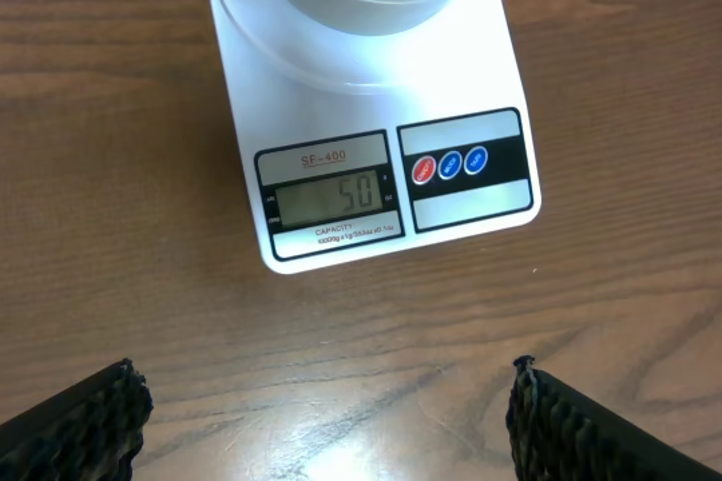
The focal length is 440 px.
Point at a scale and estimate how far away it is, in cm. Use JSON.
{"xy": [380, 114], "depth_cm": 21.8}
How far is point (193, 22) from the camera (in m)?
0.235
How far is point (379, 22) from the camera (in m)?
0.186
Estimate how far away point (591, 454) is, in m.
0.076
